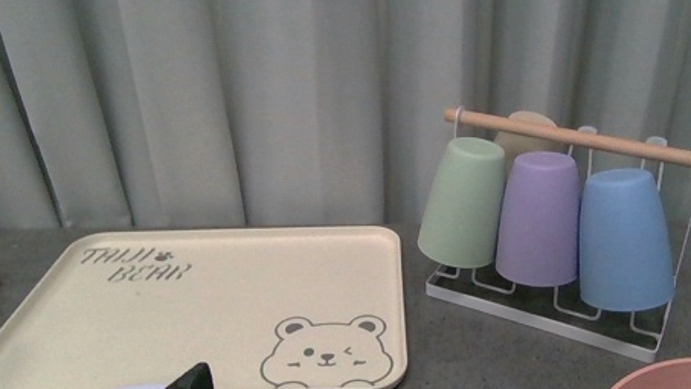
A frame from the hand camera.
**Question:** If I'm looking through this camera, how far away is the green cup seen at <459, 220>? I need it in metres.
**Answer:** Approximately 0.568m.

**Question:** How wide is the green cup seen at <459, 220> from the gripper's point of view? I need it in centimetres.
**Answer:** 6.9cm wide.

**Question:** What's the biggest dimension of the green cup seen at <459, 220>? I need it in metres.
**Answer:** close to 0.123m

